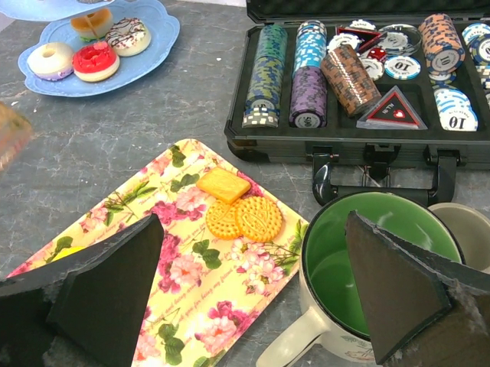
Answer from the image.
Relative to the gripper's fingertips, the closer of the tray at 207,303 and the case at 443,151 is the tray.
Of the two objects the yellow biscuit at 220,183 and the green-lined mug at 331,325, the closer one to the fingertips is the green-lined mug.
